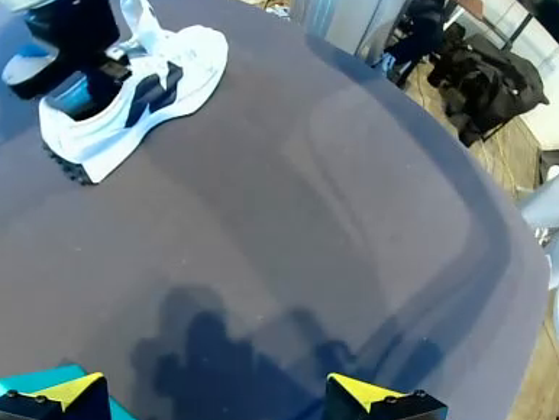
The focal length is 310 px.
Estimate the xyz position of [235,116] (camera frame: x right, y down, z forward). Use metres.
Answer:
(-0.055, -0.128, 0.400)

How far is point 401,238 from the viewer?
1.265ft

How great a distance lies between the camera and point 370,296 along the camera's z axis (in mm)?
346

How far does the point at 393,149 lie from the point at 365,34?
22.22 inches

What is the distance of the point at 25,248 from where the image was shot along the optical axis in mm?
275

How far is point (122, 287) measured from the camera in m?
0.288

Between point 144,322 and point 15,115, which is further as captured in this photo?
point 15,115

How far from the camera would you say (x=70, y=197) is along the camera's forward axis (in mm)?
312

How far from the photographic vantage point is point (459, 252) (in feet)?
1.324

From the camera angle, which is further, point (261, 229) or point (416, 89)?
point (416, 89)

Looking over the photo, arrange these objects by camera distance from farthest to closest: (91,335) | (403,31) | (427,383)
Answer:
(403,31) > (427,383) > (91,335)

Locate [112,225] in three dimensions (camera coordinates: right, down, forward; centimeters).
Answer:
(-18.8, 1.3, 31.1)

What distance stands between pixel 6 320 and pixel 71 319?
0.098 meters

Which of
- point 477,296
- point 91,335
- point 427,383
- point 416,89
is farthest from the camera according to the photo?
point 416,89

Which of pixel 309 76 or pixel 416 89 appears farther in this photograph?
pixel 416 89

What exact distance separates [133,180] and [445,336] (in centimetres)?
45.3

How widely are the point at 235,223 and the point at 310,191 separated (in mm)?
103

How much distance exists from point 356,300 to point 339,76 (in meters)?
0.356

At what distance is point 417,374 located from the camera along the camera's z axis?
1.060 ft

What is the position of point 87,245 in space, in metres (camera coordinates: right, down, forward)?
(-0.215, 0.034, 0.296)

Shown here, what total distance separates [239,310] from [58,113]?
28.9cm

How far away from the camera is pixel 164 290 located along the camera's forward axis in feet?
0.977

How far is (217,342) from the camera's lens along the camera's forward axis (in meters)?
0.290
